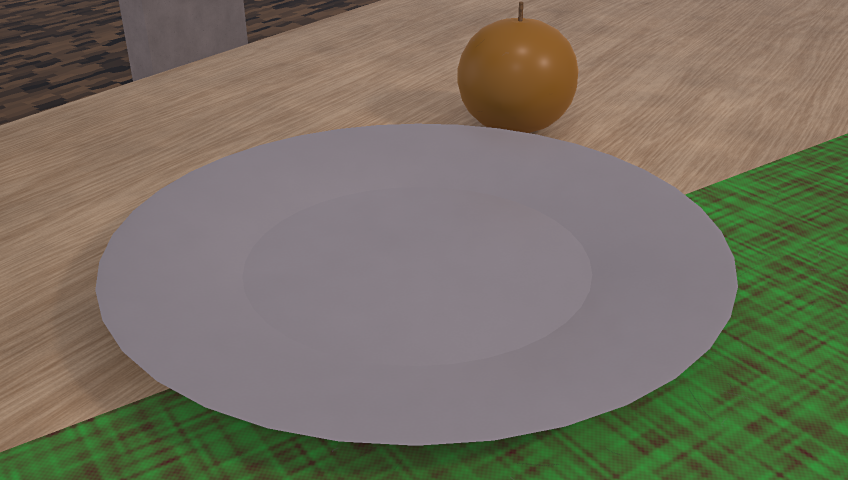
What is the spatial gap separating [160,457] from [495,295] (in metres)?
0.14

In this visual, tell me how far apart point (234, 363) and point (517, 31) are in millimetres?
258

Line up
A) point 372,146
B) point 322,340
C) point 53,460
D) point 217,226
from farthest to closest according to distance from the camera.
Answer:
1. point 372,146
2. point 217,226
3. point 322,340
4. point 53,460

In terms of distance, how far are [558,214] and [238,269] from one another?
0.473ft

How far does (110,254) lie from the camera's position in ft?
1.06

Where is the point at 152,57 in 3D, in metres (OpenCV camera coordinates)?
(-0.636, -0.427, 1.945)

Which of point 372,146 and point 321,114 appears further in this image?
point 321,114

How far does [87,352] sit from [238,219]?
0.310 feet

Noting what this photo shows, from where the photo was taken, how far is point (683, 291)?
304 mm

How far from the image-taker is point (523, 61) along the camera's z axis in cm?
43.8

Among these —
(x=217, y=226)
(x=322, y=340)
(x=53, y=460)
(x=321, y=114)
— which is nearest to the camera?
(x=53, y=460)

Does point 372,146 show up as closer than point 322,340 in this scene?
No

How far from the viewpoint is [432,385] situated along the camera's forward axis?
0.26 meters

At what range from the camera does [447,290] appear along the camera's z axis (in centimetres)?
32.3

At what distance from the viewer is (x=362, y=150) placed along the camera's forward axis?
1.393ft

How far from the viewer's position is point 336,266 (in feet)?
1.11

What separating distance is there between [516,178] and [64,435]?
23.2 cm

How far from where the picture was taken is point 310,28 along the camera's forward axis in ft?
2.25

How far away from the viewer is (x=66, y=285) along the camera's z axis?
0.34 meters

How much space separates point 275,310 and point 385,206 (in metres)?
0.10

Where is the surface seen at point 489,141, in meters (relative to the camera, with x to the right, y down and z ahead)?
(0.034, -0.051, 0.430)

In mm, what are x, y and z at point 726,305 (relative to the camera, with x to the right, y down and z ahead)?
(106, 23, 290)
